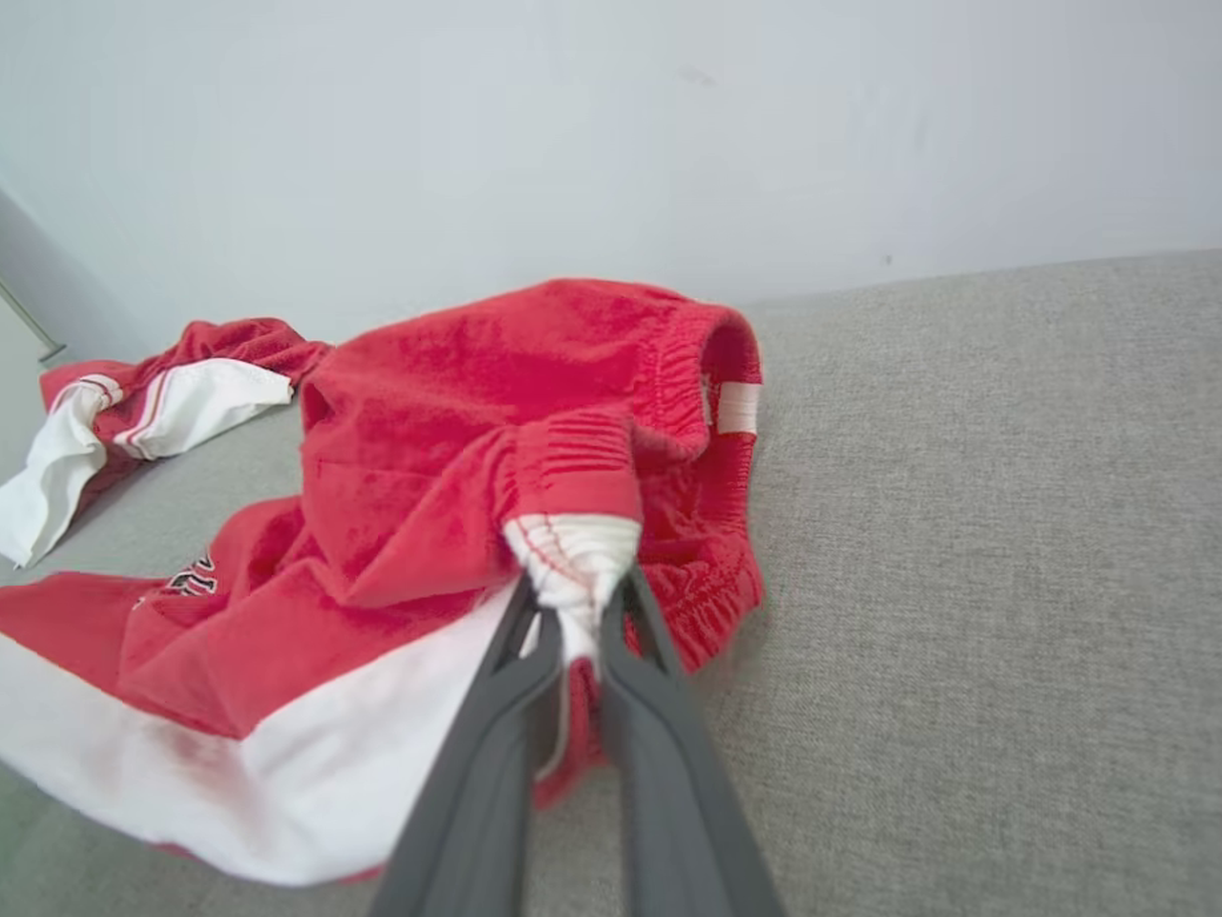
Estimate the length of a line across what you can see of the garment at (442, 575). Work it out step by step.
Actual size ≈ 22.0 cm
Endpoints: (94, 818), (756, 357)
Size in the image = √((756 − 94)² + (818 − 357)²) = 807 px
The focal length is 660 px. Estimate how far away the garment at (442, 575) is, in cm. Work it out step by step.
Distance from the camera = focal length × actual size / size in the image = 660 × 22.0 / 807 = 18.0 cm
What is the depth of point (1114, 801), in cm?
12.5
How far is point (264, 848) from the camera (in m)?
0.136
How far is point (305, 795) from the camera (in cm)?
13.7
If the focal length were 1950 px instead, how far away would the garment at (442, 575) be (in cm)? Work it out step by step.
Distance from the camera = focal length × actual size / size in the image = 1950 × 22.0 / 807 = 53.2 cm
